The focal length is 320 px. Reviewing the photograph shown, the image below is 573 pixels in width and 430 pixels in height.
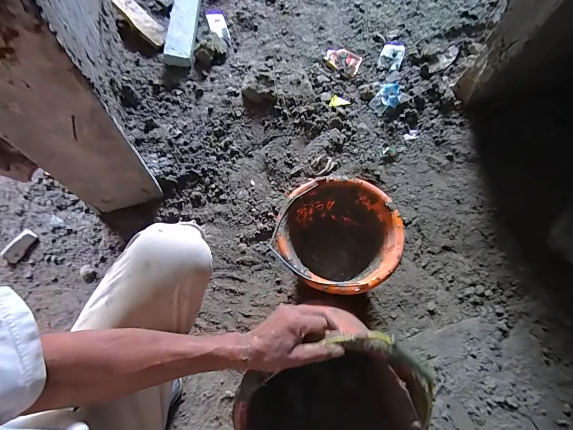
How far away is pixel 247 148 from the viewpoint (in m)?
0.88

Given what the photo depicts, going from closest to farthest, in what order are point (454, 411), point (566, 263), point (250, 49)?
point (454, 411)
point (566, 263)
point (250, 49)

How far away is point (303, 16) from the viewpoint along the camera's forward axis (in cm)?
107.3

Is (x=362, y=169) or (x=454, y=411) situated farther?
(x=362, y=169)

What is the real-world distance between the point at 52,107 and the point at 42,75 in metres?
0.06

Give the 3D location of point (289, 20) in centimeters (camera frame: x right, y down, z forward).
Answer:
(1.1, -64.6, 105.5)

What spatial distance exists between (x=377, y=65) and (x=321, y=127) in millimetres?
307

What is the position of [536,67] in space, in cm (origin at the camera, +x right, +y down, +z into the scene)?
(65.1, -38.4, 82.8)

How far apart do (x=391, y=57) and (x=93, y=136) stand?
2.953 ft

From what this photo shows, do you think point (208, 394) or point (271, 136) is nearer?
point (208, 394)

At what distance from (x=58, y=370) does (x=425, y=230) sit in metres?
0.80

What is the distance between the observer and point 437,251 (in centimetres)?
82.3

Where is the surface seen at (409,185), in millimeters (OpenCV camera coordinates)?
(343, -83, 882)

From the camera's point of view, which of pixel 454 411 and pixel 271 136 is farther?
pixel 271 136

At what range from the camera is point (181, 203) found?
2.638 ft

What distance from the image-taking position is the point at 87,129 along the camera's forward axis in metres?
0.52

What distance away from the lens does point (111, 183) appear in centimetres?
69.1

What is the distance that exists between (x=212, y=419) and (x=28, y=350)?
47.1 cm

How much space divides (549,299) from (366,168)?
54.9 centimetres

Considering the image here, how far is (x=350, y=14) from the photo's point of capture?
1093 mm

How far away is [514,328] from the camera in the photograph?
73.0cm

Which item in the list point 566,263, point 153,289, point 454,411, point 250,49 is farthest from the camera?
point 250,49

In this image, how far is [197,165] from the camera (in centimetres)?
83.1
